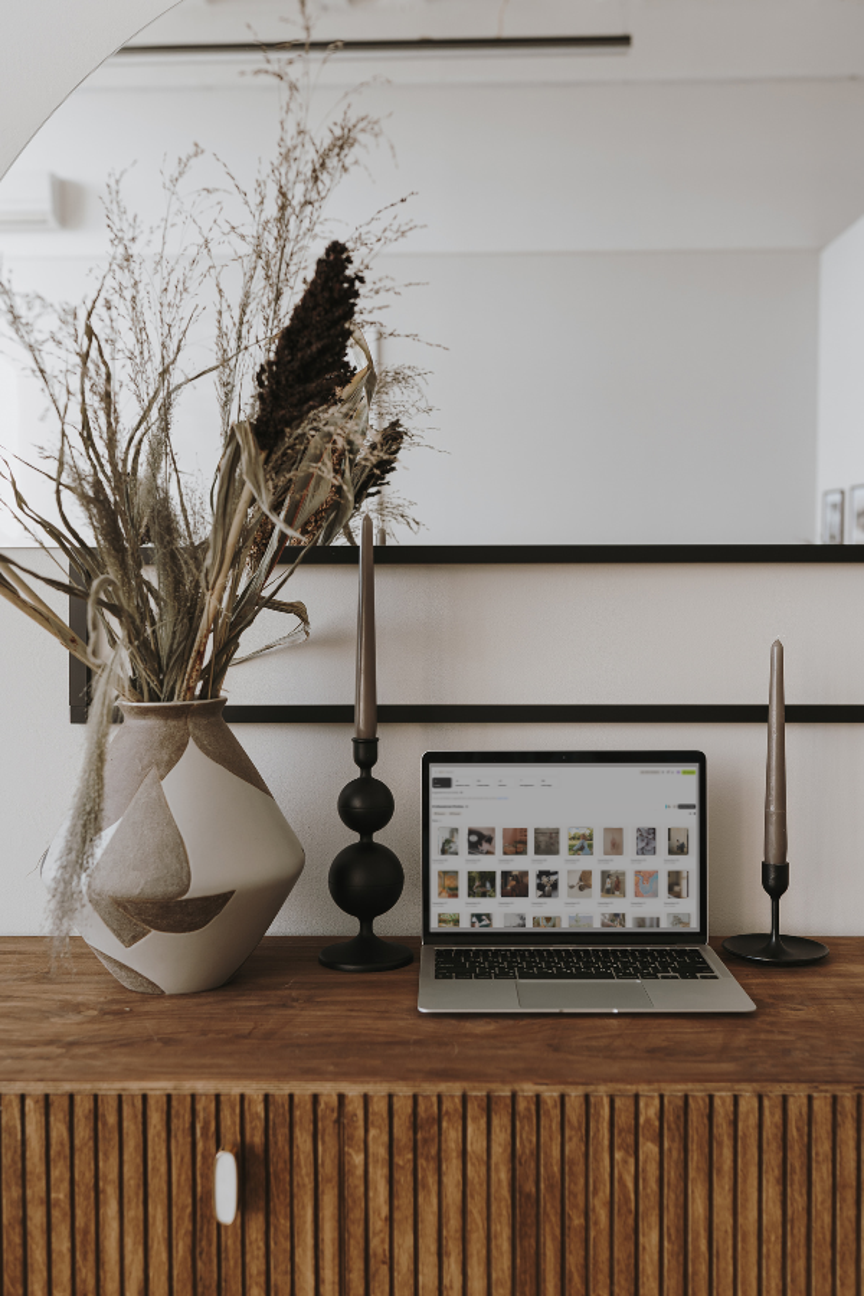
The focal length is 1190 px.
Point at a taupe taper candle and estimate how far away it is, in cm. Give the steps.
Location: (366, 640)
Edge pixels: (366, 516), (366, 735)
Size in pixels = 735 - 516 = 219 px
Actual size ~ 23.2 cm
Depth = focal length * actual size / size in pixels = 1190 * 23.2 / 219 = 126.1 cm
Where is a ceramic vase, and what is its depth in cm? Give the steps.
Location: (183, 851)
Edge pixels: (174, 992), (195, 702)
Size in pixels = sqrt((195 - 174)**2 + (992 - 702)**2) = 291 px
Actual size ~ 27.8 cm
Depth = focal length * actual size / size in pixels = 1190 * 27.8 / 291 = 113.7 cm
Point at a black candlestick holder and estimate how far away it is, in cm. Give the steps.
Location: (365, 871)
Edge pixels: (365, 739), (365, 969)
Size in pixels = 969 - 739 = 230 px
Actual size ~ 24.2 cm
Depth = focal length * actual size / size in pixels = 1190 * 24.2 / 230 = 125.2 cm
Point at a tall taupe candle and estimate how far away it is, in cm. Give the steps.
Location: (776, 763)
Edge pixels: (774, 861), (776, 640)
Size in pixels = sqrt((776 - 774)**2 + (861 - 640)**2) = 221 px
Actual size ~ 23.6 cm
Depth = focal length * actual size / size in pixels = 1190 * 23.6 / 221 = 127.1 cm
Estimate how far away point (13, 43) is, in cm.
141.4
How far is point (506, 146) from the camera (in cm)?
133.4
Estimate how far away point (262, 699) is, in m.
1.376
